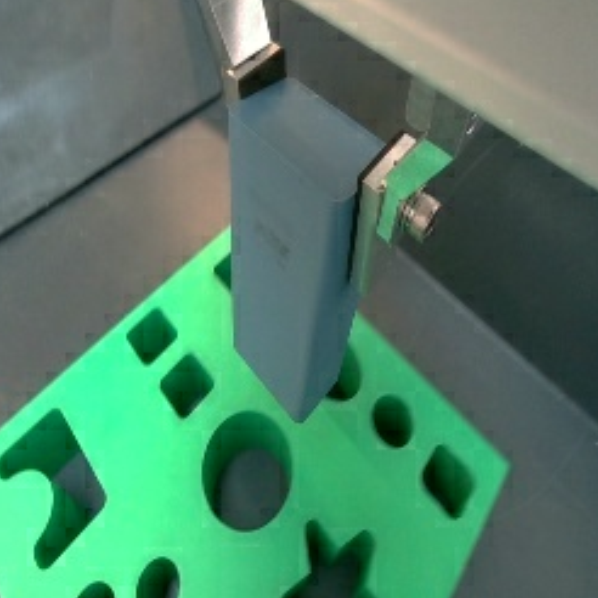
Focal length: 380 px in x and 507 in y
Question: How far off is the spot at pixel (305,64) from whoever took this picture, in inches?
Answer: Estimated at 15 inches.

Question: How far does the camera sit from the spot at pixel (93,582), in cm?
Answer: Looks like 19 centimetres.

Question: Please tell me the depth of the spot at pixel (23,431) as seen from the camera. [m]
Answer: Its depth is about 0.22 metres.

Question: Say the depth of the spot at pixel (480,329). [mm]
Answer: Somewhere near 332 millimetres.

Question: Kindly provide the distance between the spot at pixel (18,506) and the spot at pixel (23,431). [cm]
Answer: It's about 3 centimetres.

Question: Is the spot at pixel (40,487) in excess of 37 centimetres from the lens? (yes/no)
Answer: no

